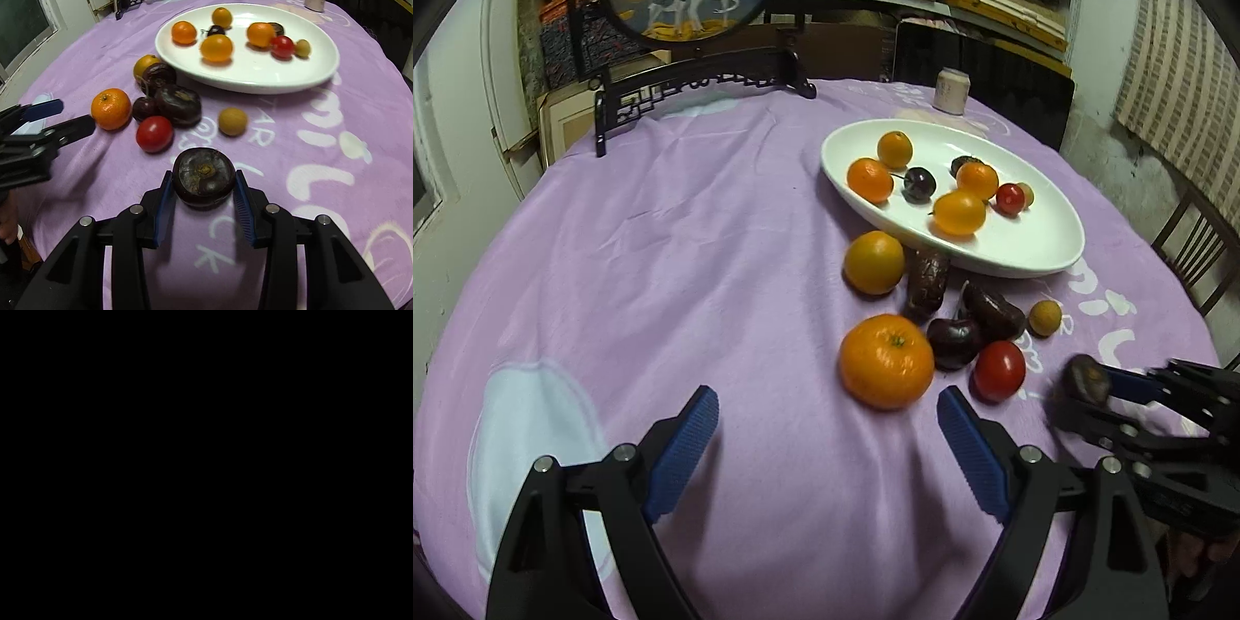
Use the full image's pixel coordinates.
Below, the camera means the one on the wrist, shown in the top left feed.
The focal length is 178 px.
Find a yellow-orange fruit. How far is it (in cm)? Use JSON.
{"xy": [144, 64], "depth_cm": 18.8}
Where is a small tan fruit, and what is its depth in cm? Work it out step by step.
Position in the image: (232, 121)
Edges: (218, 122), (248, 122)
Size in the image = 248 − 218 = 30 px
True size ≈ 2.6 cm
Depth = focal length × true size ÷ size in the image = 178 × 2.6 ÷ 30 = 15.4 cm
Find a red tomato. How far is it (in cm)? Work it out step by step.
Position in the image: (154, 133)
Edges: (155, 115), (155, 153)
Size in the image = 153 − 115 = 38 px
True size ≈ 3.2 cm
Depth = focal length × true size ÷ size in the image = 178 × 3.2 ÷ 38 = 15.0 cm
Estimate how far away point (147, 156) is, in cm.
15.3
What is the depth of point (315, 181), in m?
0.12
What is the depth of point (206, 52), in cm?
18.3
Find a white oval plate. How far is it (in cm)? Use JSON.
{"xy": [317, 69], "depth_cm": 18.0}
